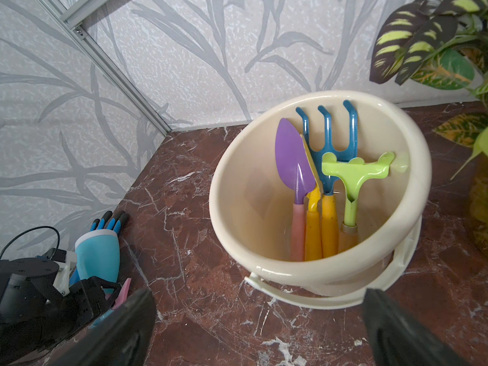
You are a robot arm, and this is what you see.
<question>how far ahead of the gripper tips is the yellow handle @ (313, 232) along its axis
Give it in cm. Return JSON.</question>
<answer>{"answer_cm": 17.3}</answer>
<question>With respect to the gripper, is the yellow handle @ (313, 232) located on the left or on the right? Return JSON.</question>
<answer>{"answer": "right"}</answer>
